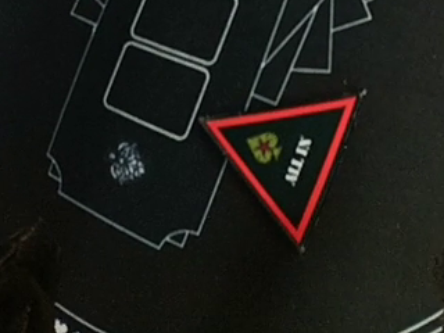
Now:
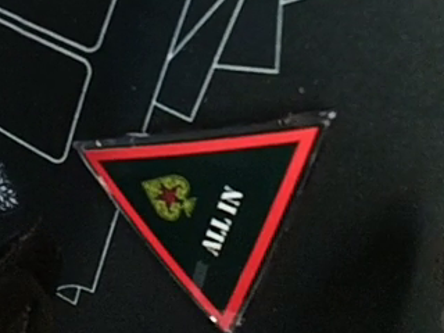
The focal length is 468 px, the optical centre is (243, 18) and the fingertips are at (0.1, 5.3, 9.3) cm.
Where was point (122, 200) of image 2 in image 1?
[232, 152]
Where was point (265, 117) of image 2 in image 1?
[323, 98]
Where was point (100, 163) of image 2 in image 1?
[218, 128]
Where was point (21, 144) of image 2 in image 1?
[151, 129]
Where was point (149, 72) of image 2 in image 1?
[249, 75]
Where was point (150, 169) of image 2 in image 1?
[252, 130]
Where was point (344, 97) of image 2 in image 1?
[371, 85]
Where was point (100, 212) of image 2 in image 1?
[210, 170]
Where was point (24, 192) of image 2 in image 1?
[150, 163]
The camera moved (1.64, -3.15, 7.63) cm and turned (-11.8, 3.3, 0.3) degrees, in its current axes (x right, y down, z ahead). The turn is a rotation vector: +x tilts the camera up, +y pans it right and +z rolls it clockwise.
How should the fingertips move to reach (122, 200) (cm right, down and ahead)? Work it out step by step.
Match in image 1: (232, 152)
Lens distortion: large, but it has little effect on this depth
With the camera's turn undone = (232, 152) rotated by (11.8, -3.3, -0.3) degrees = (206, 53)
Disparity in y = 53 - 200 = -147 px
Pixels from centre = 53 - 18 = 35 px
Depth = (focal length × move down - pixels from centre × move ahead) / disparity = (468 × (-3.15) - 35 × 7.63) / (-147) = (-1474.2 - 267.05) / (-147) = -1741.25 / (-147) = 11.8 cm
Right of the camera ≈ -3.3 cm
Down from the camera ≈ 4.9 cm
Offset = (right, down, depth) - fingertips = (-3.3, 4.9, 11.8) - (0.1, 5.3, 9.3) = (-3.4, -0.4, 2.5) cm
Is that point where the fingertips would close? no
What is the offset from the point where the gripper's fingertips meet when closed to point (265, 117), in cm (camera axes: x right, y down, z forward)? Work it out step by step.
Match in image 1: (323, 98)
Lens distortion: small
With the camera's turn undone = (323, 98) rotated by (11.8, -3.3, -0.3) degrees = (295, 0)
Disparity in y = 0 - 117 = -117 px
Pixels from centre = 0 - 18 = -18 px
Depth = (focal length × move down - pixels from centre × move ahead) / disparity = (468 × (-3.15) - (-18) × 7.63) / (-117) = (-1474.2 - (-137.34)) / (-117) = -1336.86 / (-117) = 11.4 cm
Right of the camera = (x - centre x) × depth / focal length = (265 - 243) × 11.4 / 468 = 0.5 cm
Down from the camera = (y - centre y) × depth / focal length = (117 - 18) × 11.4 / 468 = 2.4 cm
Offset = (right, down, depth) - fingertips = (0.5, 2.4, 11.4) - (0.1, 5.3, 9.3) = (0.4, -2.9, 2.1) cm
Is that point where the fingertips would close? no
